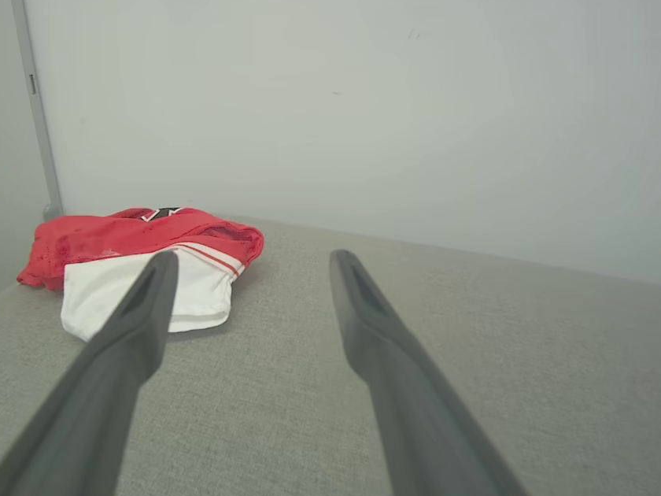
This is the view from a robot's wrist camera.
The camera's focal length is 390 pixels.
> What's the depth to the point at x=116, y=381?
6.5 cm from the camera.
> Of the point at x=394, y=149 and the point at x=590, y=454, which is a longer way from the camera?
I think the point at x=394, y=149.
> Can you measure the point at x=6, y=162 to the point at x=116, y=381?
Estimated: 86.4 cm.
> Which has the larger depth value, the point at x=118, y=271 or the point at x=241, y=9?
I'd go with the point at x=241, y=9.
